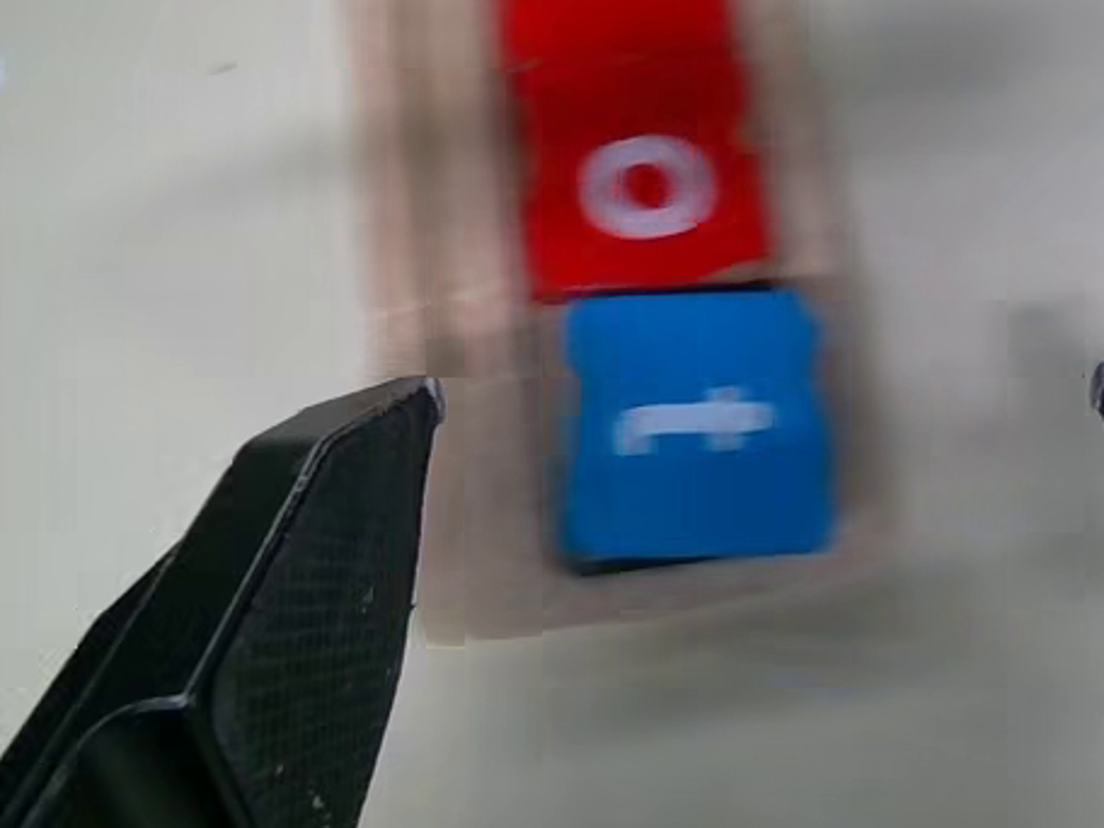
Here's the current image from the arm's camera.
> What width must the gripper clear to close on the blue block at (700, 424)?
a. 59 millimeters
b. 33 millimeters
b. 33 millimeters
> Find the depth of the blue block at (700, 424).
a. 61 millimeters
b. 86 millimeters
c. 172 millimeters
d. 122 millimeters
d. 122 millimeters
